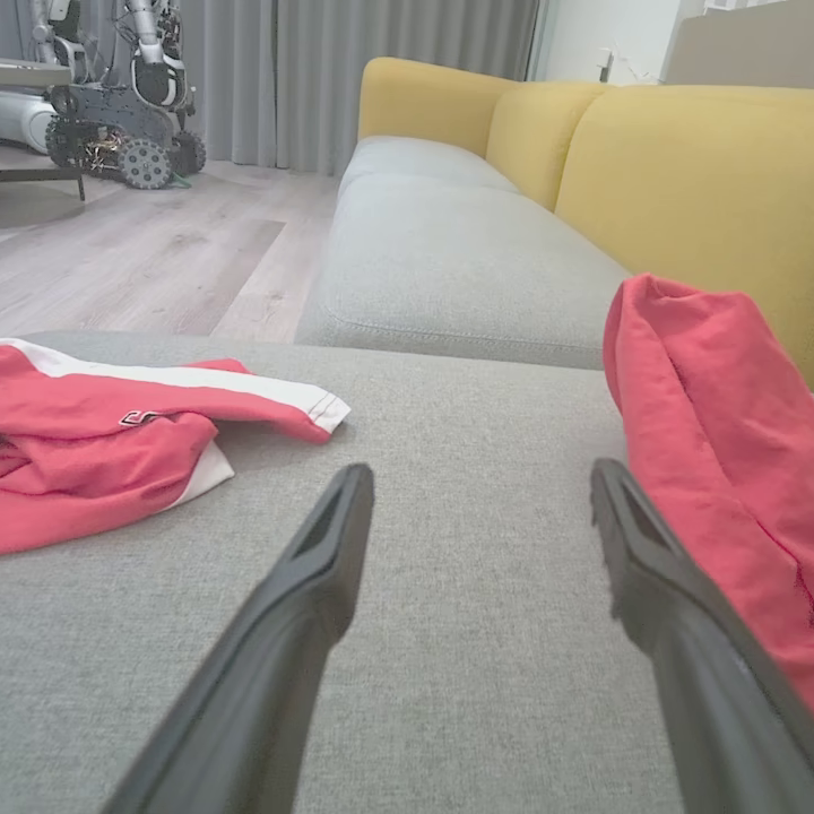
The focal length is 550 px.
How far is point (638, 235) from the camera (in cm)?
109.1
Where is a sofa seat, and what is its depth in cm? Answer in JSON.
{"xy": [465, 275], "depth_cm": 73.9}
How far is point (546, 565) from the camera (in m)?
0.274
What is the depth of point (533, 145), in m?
1.823
